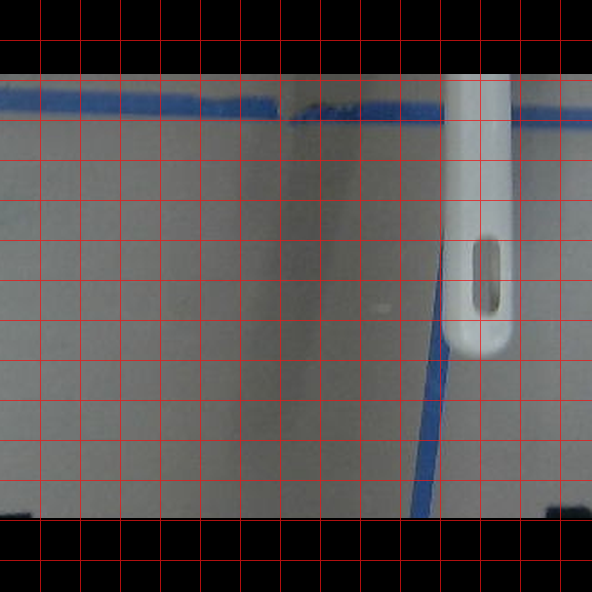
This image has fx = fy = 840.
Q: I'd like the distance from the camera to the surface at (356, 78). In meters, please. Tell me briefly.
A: 0.357 meters.
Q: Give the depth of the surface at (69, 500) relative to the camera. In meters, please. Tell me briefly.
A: It's about 0.400 meters away.
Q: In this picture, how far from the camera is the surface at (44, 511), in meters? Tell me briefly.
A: Looks like 0.400 meters.
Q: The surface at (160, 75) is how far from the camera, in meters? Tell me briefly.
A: Close to 0.343 meters.
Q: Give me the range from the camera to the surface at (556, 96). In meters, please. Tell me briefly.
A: Close to 0.373 meters.
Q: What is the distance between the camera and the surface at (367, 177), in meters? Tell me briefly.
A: I'd say 0.372 meters.
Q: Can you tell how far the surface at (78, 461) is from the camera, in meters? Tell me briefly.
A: Depth: 0.394 meters.
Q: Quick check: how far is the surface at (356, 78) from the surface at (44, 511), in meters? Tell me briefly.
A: About 0.249 meters, straight-line.
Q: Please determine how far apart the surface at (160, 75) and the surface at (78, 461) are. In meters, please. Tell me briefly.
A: Best guess: 0.184 meters.
